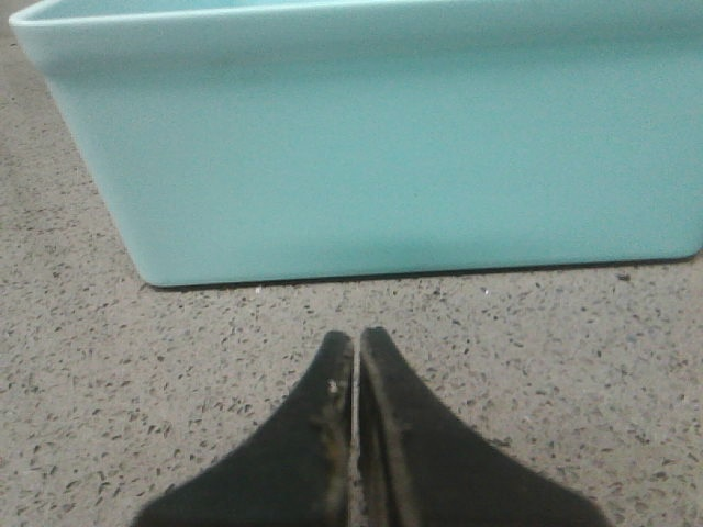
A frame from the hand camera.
[INFO] lens-to-spot at (354, 502) distance: 14.3cm.
[INFO] lens-to-spot at (544, 450) distance: 15.3cm.
[INFO] lens-to-spot at (15, 238) distance: 25.8cm.
[INFO] lens-to-spot at (283, 438) distance: 7.1cm.
[INFO] lens-to-spot at (42, 503) distance: 14.7cm.
